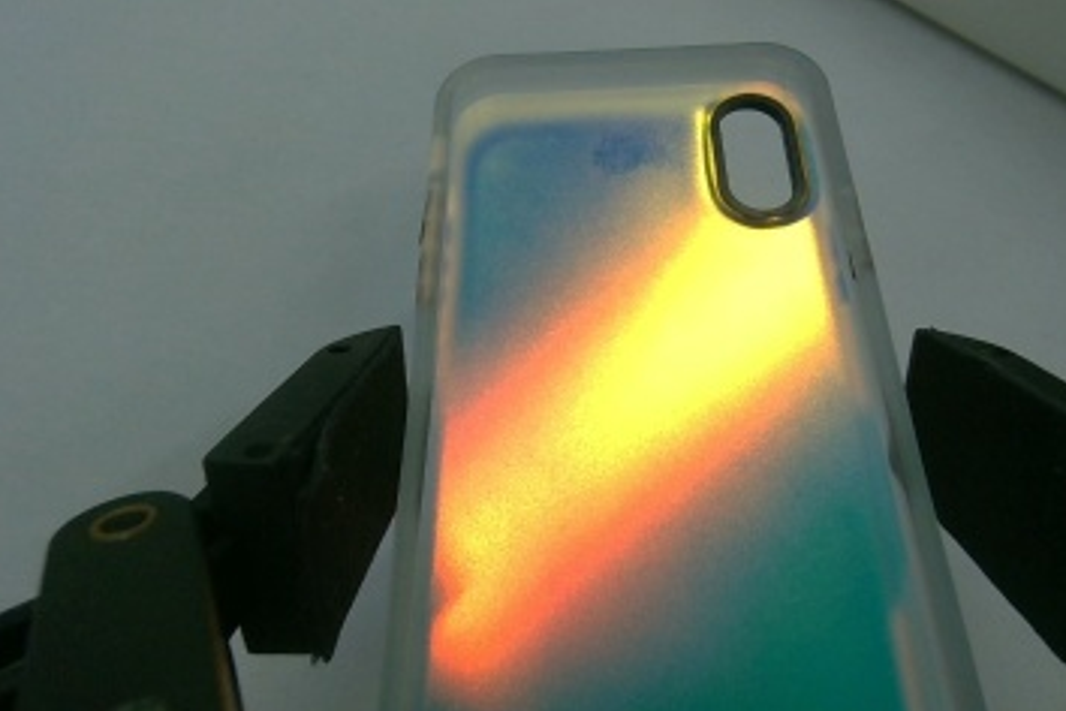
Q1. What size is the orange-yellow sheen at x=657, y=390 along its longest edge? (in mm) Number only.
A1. 68

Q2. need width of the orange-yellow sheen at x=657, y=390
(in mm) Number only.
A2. 30

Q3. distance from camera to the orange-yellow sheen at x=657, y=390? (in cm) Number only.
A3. 8.7

